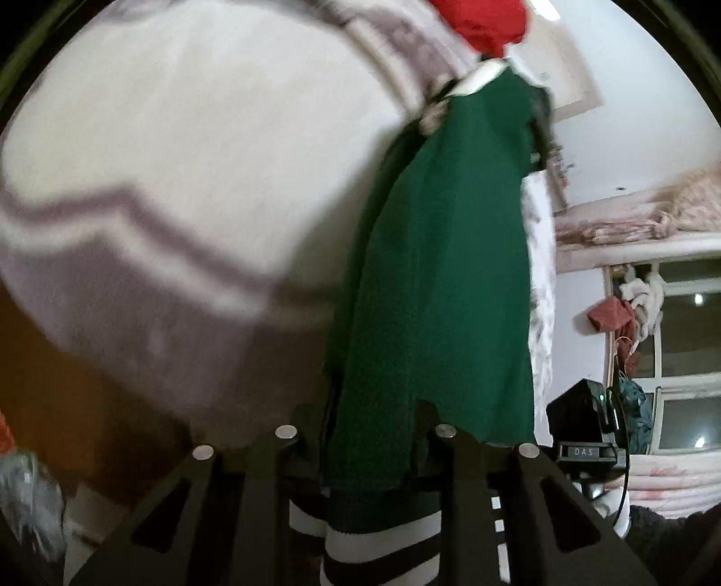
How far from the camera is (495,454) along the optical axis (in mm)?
70

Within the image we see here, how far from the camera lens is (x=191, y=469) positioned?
5.6cm

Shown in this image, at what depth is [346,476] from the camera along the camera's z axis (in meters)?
0.07

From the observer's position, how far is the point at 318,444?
0.08 meters

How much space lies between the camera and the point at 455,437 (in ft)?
0.24

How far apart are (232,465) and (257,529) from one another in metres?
0.03

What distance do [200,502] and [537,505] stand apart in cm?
8.2

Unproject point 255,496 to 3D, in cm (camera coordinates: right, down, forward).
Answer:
(-2.5, 4.5, 5.0)

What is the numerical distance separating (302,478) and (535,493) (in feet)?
0.21

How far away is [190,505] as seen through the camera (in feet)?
0.14

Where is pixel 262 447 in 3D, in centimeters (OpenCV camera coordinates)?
(-2.8, 4.1, 6.7)

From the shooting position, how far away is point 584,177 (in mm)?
1478

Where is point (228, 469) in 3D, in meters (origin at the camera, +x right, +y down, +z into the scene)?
(-0.039, 0.048, 0.063)

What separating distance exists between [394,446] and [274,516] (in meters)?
0.04

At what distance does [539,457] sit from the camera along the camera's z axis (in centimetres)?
6.0

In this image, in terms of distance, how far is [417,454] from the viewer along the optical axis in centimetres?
7.5
